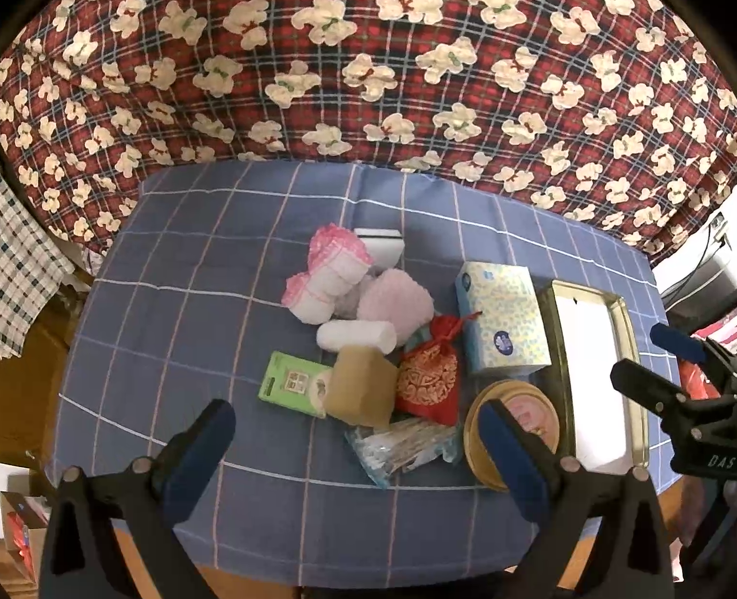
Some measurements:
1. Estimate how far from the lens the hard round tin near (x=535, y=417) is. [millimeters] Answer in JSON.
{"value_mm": 251}
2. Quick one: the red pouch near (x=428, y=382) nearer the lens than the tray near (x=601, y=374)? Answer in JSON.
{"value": true}
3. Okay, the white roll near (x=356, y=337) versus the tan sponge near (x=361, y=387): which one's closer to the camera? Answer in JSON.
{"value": "tan sponge"}
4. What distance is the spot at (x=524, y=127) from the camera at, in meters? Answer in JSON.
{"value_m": 0.358}
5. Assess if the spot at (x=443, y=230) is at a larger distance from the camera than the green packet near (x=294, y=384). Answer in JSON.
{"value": true}
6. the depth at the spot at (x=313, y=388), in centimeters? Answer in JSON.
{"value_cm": 26.7}
